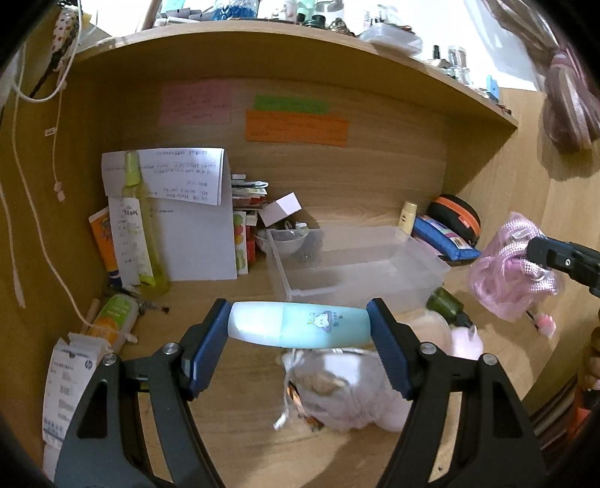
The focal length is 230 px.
Q1. Determine whether the surface at (x=283, y=350) or the surface at (x=419, y=193) is closer to the camera.
A1. surface at (x=283, y=350)

Q2. Can you tell how far the surface at (x=333, y=326) is from the camera, in mm?
A2. 101

Q3. Find the distance between the surface at (x=283, y=350) and the surface at (x=419, y=193). Measure in mm.
A3. 515

